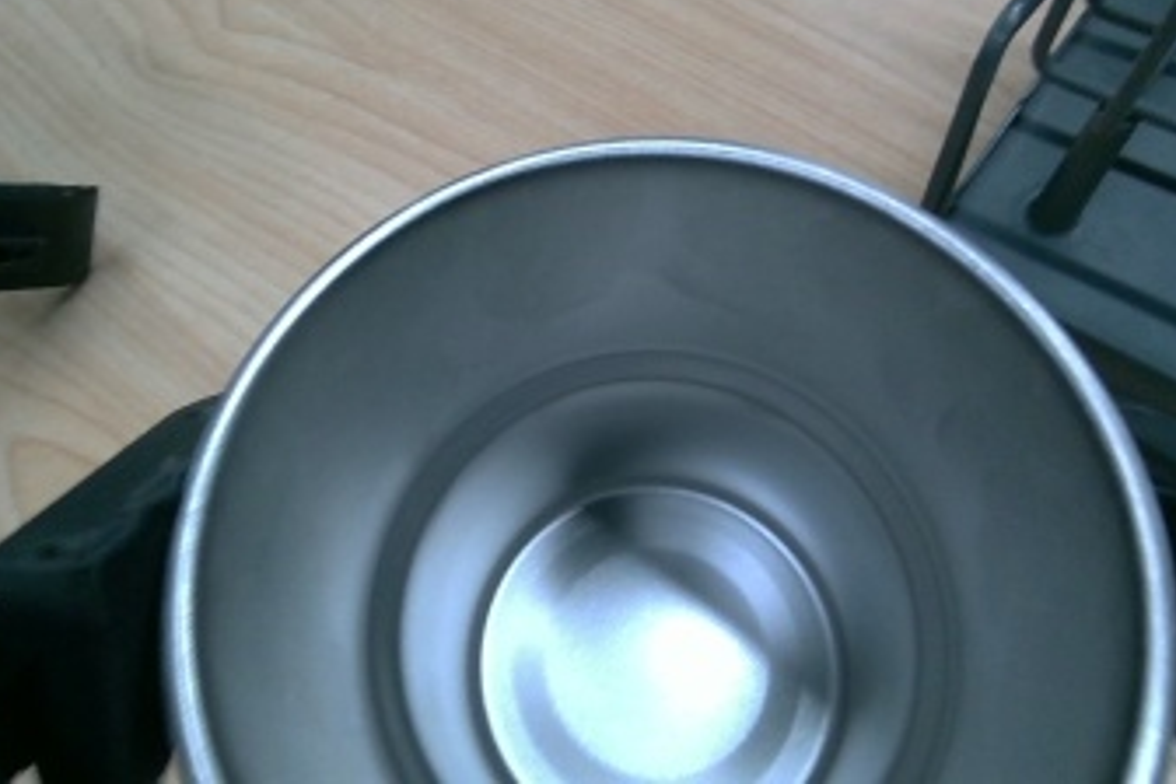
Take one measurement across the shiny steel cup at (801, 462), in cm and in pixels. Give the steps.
Actual size ≈ 7.1 cm
Edge pixels: (194, 462), (1142, 462)
Size in pixels = 1142 - 194 = 948 px
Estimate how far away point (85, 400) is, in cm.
17.6
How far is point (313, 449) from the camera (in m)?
0.070
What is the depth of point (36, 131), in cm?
22.7
